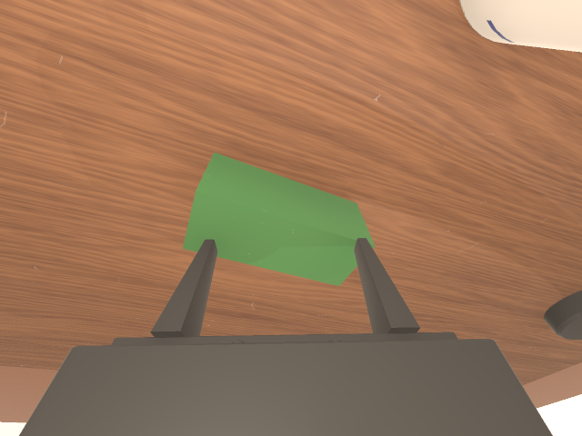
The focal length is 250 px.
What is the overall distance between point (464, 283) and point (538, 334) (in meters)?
0.194

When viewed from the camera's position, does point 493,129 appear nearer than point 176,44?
No

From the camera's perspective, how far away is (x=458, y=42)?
118mm

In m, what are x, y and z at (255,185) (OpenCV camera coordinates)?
(-0.020, -0.018, 0.139)

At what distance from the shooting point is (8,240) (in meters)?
0.185

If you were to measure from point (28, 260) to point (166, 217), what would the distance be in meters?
0.129

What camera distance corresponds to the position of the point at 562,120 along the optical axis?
144 millimetres

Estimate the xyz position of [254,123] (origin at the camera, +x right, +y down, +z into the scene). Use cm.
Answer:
(-2.1, -5.3, 13.8)

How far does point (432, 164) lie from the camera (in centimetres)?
15.9

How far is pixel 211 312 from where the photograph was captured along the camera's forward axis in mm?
259

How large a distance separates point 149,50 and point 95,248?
0.156m

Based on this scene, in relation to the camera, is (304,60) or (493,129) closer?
(304,60)

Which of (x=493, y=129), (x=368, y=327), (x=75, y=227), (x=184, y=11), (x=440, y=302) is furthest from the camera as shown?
(x=368, y=327)

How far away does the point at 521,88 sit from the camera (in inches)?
5.20

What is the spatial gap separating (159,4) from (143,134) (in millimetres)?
62

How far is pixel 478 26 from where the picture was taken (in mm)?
107

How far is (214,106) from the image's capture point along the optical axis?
0.132m

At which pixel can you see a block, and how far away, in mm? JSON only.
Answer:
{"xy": [275, 222], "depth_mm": 129}
